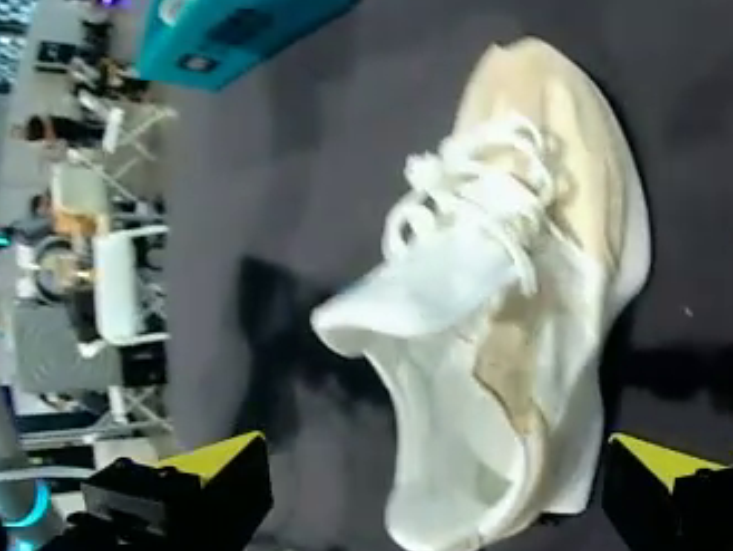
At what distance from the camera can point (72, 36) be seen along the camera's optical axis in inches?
188.66

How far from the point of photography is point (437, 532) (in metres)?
0.20

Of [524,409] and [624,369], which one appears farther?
[624,369]

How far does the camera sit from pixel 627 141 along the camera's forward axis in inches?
9.15

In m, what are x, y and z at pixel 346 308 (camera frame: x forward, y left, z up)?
(0.171, 0.007, -0.012)

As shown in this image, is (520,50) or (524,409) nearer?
(524,409)

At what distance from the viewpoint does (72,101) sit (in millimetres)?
5069

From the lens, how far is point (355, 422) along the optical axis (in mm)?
427

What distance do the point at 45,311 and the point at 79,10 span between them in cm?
472.7

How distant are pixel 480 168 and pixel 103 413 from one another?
4.24 meters

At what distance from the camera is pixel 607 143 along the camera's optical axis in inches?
8.01

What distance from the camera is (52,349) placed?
2.53 metres

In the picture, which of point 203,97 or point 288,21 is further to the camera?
point 203,97

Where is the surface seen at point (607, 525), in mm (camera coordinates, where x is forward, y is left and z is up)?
(239, -147, -161)

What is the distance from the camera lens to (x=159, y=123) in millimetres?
3545

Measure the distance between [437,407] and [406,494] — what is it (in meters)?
0.05

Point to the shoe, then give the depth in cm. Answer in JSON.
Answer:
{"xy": [509, 304], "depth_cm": 18.4}

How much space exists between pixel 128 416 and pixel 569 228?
4.14 meters
